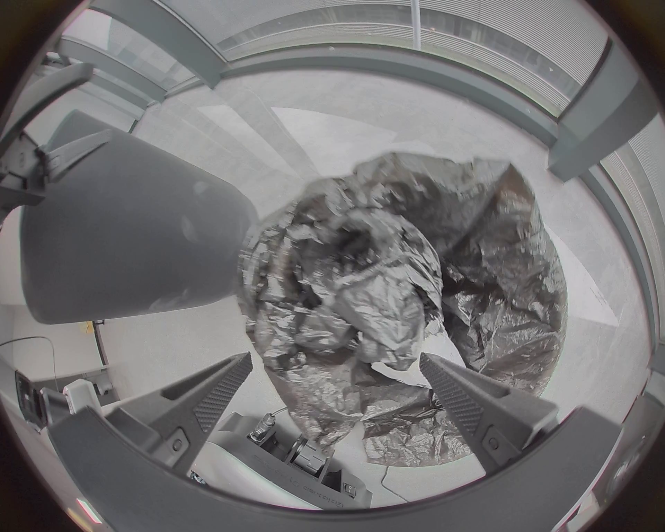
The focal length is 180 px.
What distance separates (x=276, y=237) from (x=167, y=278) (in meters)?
0.229

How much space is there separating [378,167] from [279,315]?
12.0 centimetres

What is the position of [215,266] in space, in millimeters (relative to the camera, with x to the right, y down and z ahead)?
(-212, -1, 293)

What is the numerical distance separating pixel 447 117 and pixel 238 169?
0.585m

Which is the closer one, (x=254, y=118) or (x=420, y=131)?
(x=420, y=131)

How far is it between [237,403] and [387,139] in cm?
83.8

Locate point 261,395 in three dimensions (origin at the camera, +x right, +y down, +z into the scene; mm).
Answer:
(-196, 357, 414)

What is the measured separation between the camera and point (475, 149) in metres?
0.283

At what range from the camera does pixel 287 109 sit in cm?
43.0

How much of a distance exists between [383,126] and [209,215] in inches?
16.23

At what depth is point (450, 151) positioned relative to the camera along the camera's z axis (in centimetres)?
30.1

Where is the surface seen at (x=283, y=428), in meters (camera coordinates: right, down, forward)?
(-0.133, 0.439, 0.376)

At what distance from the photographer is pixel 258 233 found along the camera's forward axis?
0.130 m

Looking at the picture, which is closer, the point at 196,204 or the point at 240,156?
the point at 196,204

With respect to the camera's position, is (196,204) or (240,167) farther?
(240,167)

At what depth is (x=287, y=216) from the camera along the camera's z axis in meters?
0.127

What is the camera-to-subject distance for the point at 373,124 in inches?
13.87

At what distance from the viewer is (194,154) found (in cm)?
56.6

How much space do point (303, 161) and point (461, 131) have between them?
0.384m

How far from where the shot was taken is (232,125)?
50.0cm

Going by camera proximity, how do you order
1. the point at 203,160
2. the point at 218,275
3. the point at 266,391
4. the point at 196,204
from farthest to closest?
1. the point at 203,160
2. the point at 266,391
3. the point at 218,275
4. the point at 196,204

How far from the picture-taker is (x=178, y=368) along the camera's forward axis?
555 mm

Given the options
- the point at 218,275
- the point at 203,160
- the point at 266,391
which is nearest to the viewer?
the point at 218,275
